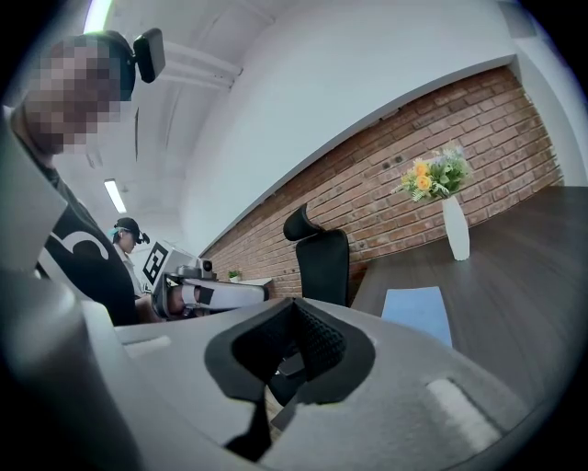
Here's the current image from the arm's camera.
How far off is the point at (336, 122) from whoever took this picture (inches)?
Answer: 21.9 inches.
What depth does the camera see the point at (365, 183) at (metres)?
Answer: 0.670 metres.
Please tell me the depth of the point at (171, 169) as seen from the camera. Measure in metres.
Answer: 2.002 metres.
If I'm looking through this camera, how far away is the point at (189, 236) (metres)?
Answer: 2.850 metres.
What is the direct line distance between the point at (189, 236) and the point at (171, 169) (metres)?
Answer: 1.554 metres.
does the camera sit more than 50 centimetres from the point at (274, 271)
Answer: Yes.
